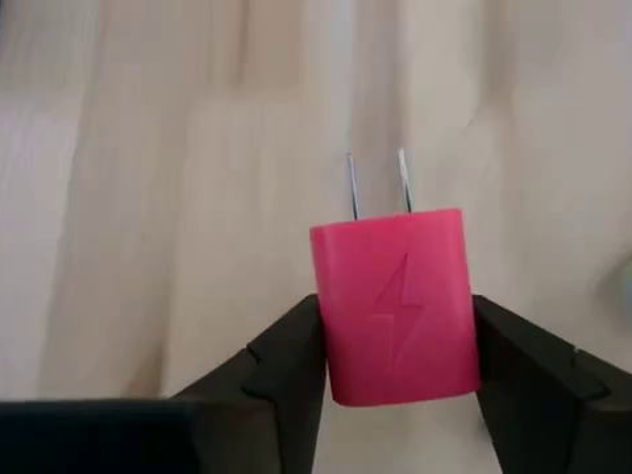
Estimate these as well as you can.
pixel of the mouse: Not visible.
